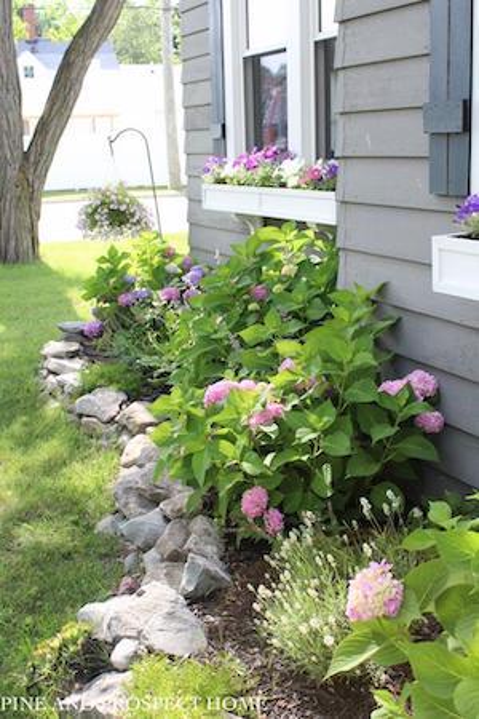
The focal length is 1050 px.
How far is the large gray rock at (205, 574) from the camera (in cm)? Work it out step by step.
Edge pixels: (180, 581), (231, 581)
Actual size ≈ 14.7 cm
Size in the image = 231 - 180 = 51 px
Depth = focal length * actual size / size in the image = 1050 * 14.7 / 51 = 302.6 cm
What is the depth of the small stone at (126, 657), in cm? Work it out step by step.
Edge pixels: (137, 640), (113, 668)
Actual size ≈ 9.2 cm
Size in the image = sqrt((137 - 113)^2 + (668 - 640)^2) = 37 px
Depth = focal length * actual size / size in the image = 1050 * 9.2 / 37 = 261.1 cm
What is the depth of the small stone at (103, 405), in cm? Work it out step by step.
Edge pixels: (74, 403), (124, 403)
Actual size ≈ 24.1 cm
Size in the image = 124 - 74 = 50 px
Depth = focal length * actual size / size in the image = 1050 * 24.1 / 50 = 506.1 cm
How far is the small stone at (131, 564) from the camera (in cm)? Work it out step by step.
Edge pixels: (132, 551), (132, 573)
Actual size ≈ 7.2 cm
Size in the image = 573 - 551 = 22 px
Depth = focal length * actual size / size in the image = 1050 * 7.2 / 22 = 343.6 cm
